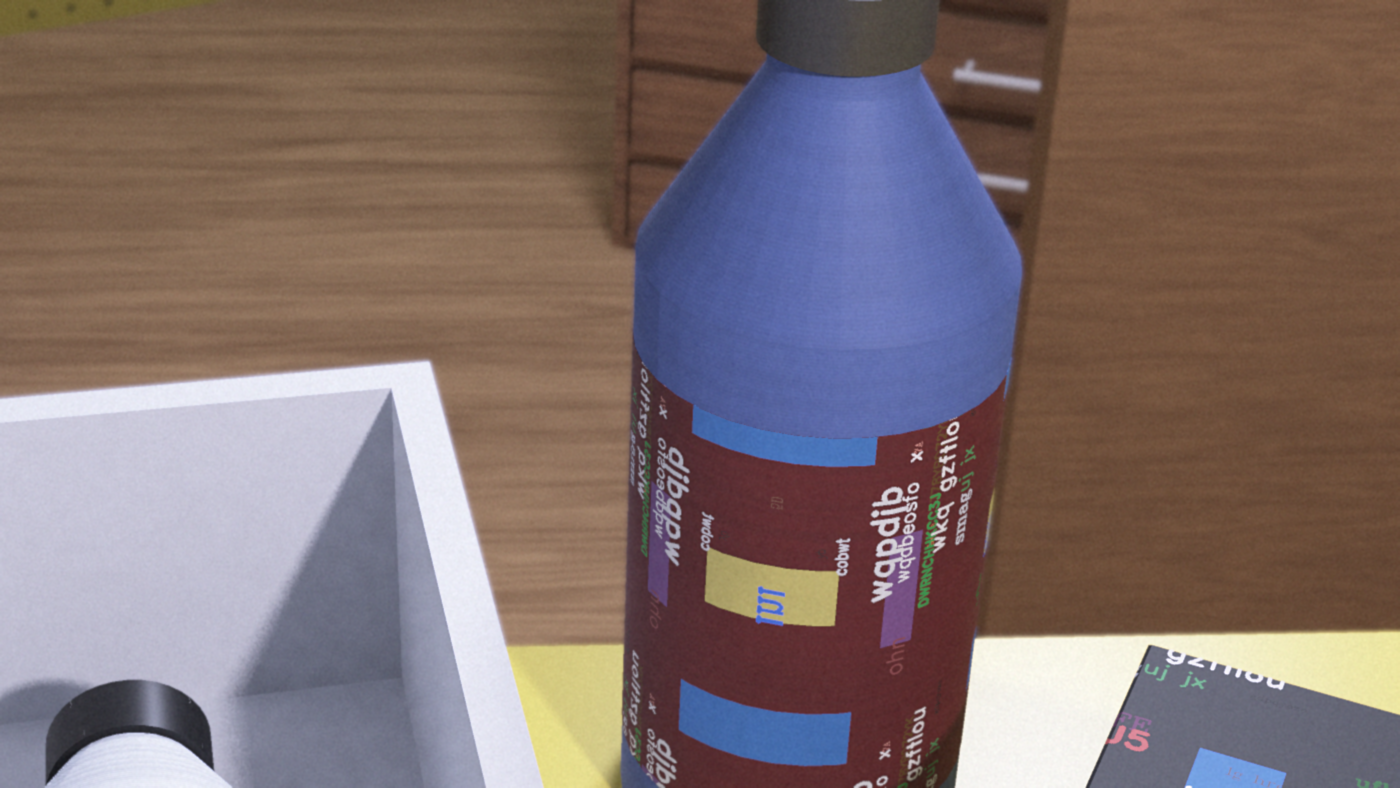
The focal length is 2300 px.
**Of the spot at (149, 358) and the spot at (360, 485), which one is farther from the camera?**
spot at (149, 358)

**Checking: how far is the spot at (959, 39) from my camera right now, in m? No need to be exact.**
2.22

**Compute the depth of the spot at (431, 602) in camera coordinates. In m, please. No need to be exact.**
0.41

**So how far away from us is the spot at (919, 82) in this picture, in m? No need to be exact.**
0.38

